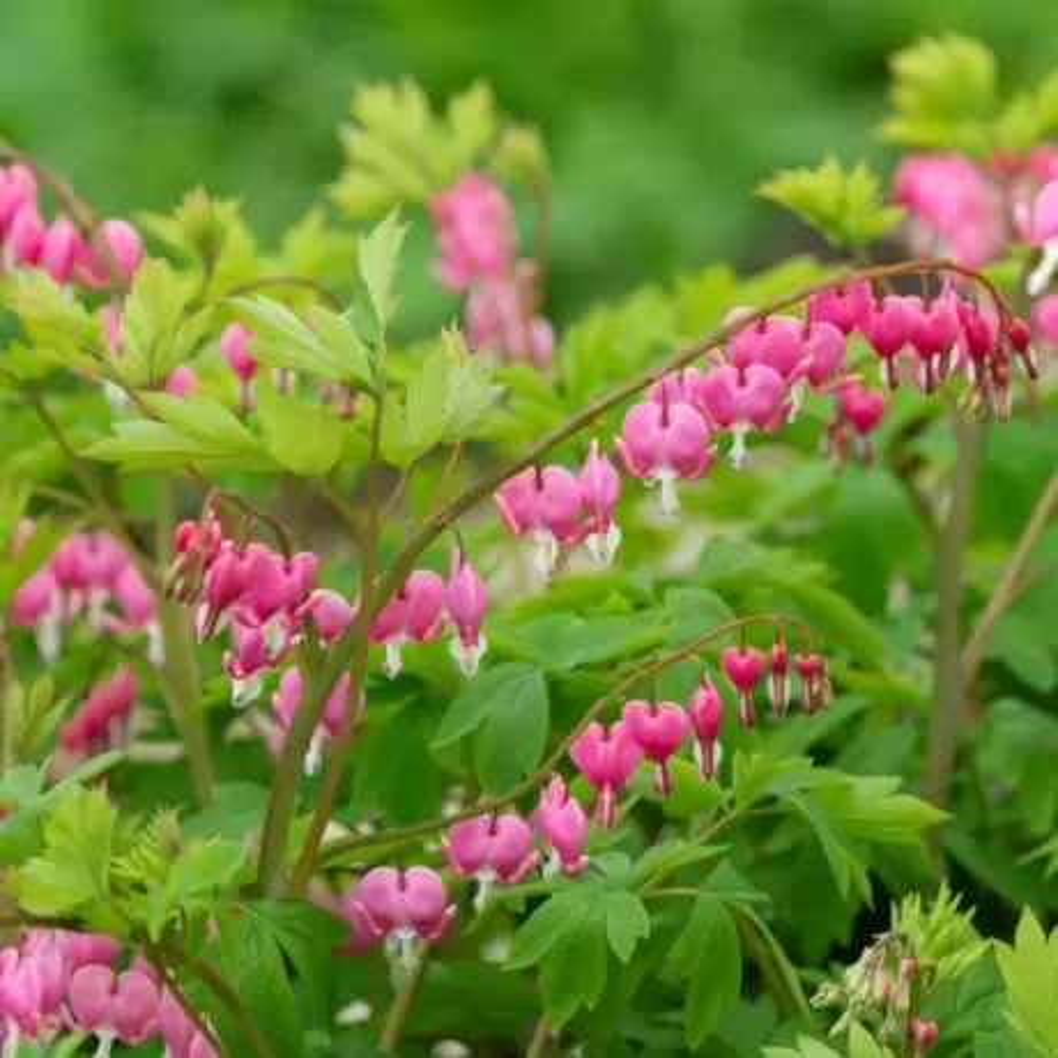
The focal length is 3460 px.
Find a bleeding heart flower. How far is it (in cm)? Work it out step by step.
Pixel: (665, 447)
Edges: (635, 405), (688, 479)
Apparent span = sqrt((688 - 635)^2 + (479 - 405)^2) = 91 px
Physical span ≈ 2.2 cm
Depth = focal length * physical span / apparent span = 3460 * 2.2 / 91 = 83.6 cm
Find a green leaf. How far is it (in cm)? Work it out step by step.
Pixel: (182, 438)
Edges: (93, 445), (258, 442)
Apparent span = sqrt((258 - 93)^2 + (445 - 442)^2) = 165 px
Physical span ≈ 3.8 cm
Depth = focal length * physical span / apparent span = 3460 * 3.8 / 165 = 79.7 cm
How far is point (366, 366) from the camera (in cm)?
80.0
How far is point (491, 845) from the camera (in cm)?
83.9
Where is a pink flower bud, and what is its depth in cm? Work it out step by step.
Pixel: (601, 504)
Edges: (594, 440), (603, 564)
Apparent span = sqrt((603 - 594)^2 + (564 - 440)^2) = 124 px
Physical span ≈ 3.0 cm
Depth = focal length * physical span / apparent span = 3460 * 3.0 / 124 = 83.7 cm
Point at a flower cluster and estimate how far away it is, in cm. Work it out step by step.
Pixel: (773, 401)
Edges: (502, 511), (1054, 309)
Apparent span = sqrt((1054 - 502)^2 + (511 - 309)^2) = 588 px
Physical span ≈ 14.3 cm
Depth = focal length * physical span / apparent span = 3460 * 14.3 / 588 = 84.1 cm
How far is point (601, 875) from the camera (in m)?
0.854
